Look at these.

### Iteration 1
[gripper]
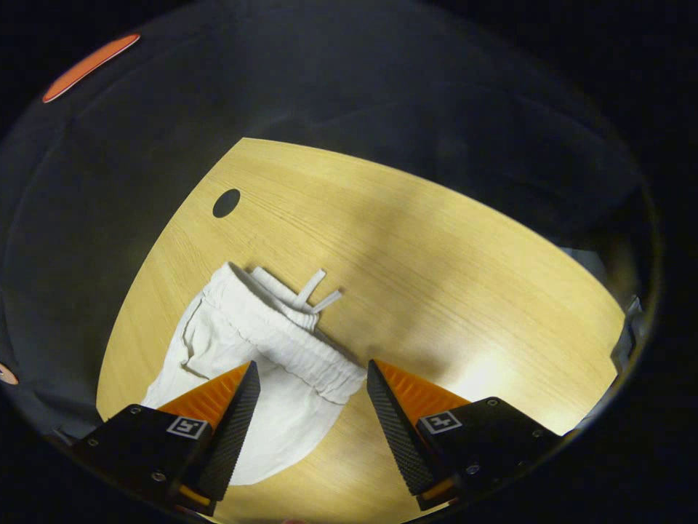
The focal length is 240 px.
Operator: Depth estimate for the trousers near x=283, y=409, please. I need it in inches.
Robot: 6.2 inches
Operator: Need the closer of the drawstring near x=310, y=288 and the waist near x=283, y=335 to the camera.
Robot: the waist
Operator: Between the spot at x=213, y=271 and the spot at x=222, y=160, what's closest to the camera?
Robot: the spot at x=213, y=271

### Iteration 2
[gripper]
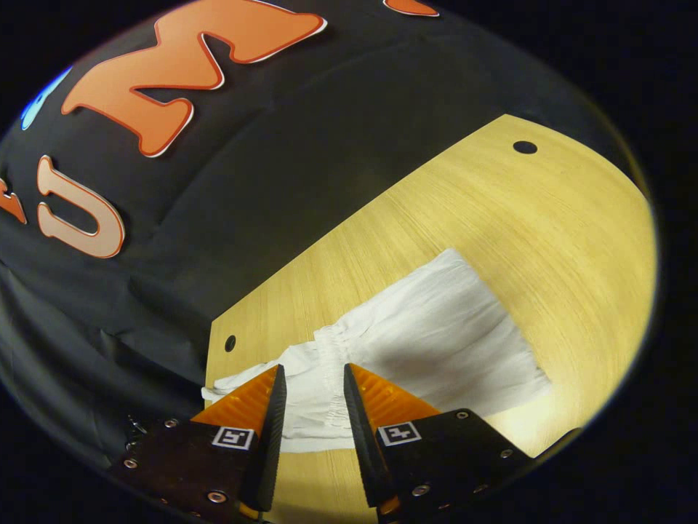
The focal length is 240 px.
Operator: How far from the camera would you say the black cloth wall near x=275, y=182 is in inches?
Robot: 13.8 inches
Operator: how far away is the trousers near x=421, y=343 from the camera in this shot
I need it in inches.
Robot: 9.0 inches
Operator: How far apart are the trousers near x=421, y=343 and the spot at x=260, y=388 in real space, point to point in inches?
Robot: 7.0 inches
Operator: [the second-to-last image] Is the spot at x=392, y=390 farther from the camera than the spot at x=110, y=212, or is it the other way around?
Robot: the spot at x=110, y=212
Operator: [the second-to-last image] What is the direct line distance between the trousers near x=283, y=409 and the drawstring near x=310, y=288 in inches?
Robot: 5.0 inches
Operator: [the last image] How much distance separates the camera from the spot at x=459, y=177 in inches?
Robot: 14.6 inches
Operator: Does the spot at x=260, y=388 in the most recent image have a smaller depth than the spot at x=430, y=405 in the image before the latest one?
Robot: no
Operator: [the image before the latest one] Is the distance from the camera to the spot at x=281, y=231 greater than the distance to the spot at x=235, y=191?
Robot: no
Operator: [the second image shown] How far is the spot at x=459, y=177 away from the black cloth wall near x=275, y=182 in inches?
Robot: 12.9 inches
